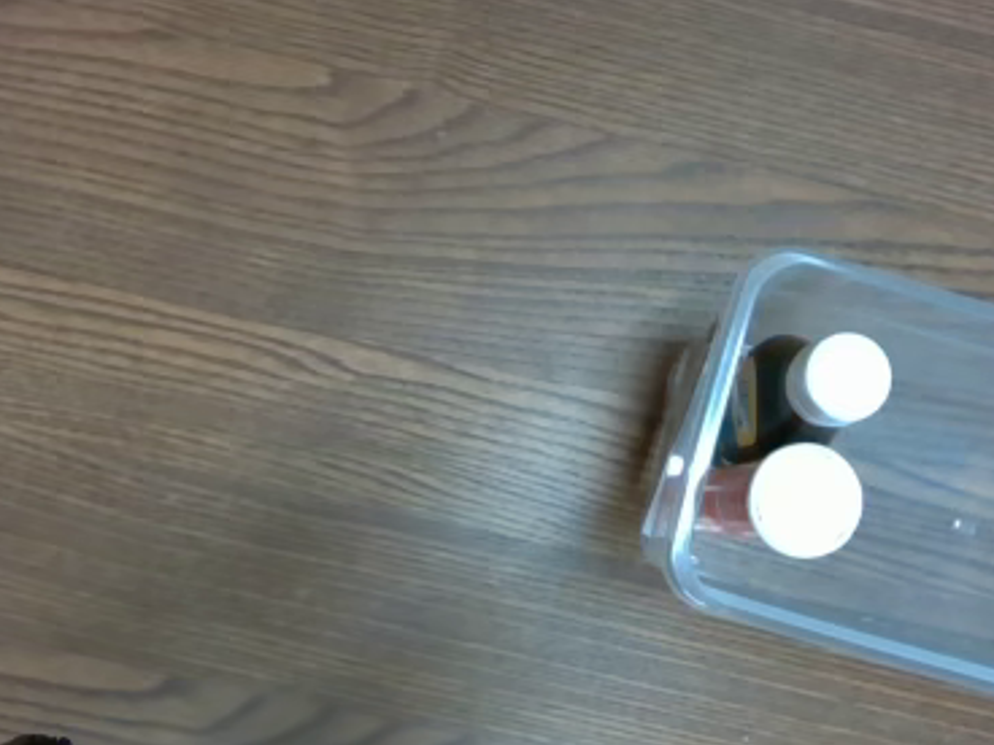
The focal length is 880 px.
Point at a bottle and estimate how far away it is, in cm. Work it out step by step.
Pixel: (779, 500)
Edges: (777, 452), (777, 552)
Apparent span = 552 - 452 = 100 px
True span ~ 3.0 cm
Distance from the camera = focal length * true span / apparent span = 880 * 3.0 / 100 = 26.4 cm
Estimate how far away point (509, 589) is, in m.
0.398
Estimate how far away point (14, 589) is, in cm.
38.3
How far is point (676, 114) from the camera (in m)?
0.412
